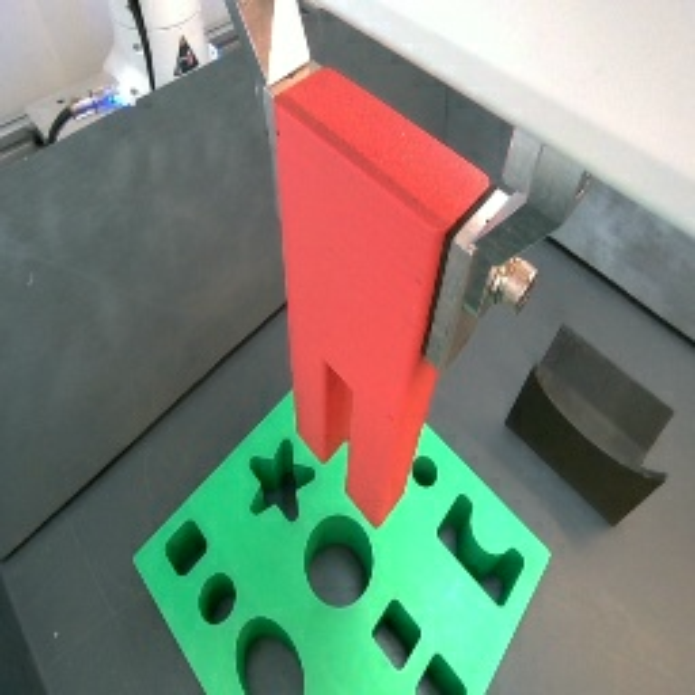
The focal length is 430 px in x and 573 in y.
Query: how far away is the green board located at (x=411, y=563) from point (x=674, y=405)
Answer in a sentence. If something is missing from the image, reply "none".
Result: They're about 343 mm apart.
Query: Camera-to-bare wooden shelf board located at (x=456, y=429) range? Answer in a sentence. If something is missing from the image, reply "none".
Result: none
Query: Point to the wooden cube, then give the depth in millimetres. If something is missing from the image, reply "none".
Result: none
